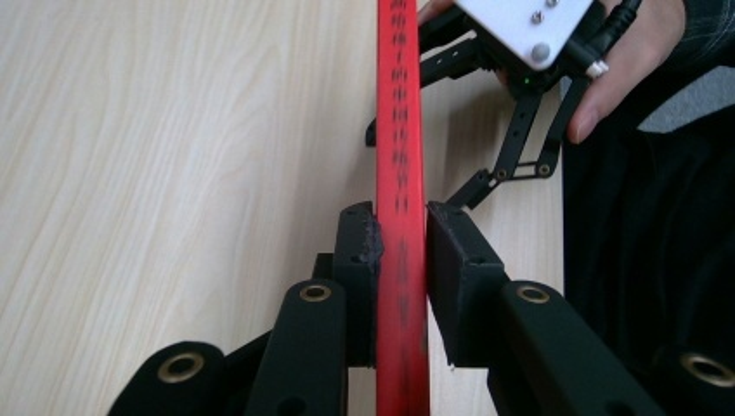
If you measured from the camera, would the point at (448, 326) or the point at (409, 146) be closer? Tell me briefly. The nearer one is the point at (448, 326).
If you measured straight from the point at (448, 326) to the point at (409, 146) with a ruler, what would you get? Tell me briefly. Close to 4.9cm.
depth from camera for the point at (177, 108)
Tell me briefly. It's 29.0cm away.
what depth is the point at (598, 297) at
Tell me briefly. Its depth is about 31.6cm.
What's the depth to the point at (281, 78)? Tell me briefly. That's 30.0cm.
From the camera, how far is the point at (32, 394)? Tell me briefly. Estimated at 23.2cm.
I'd like the distance from the camera to the point at (123, 28). Tell me briefly. It's about 30.9cm away.
Measure the point at (123, 28) to the point at (598, 297), straight line. Tell me briefly. Just about 45.7cm.
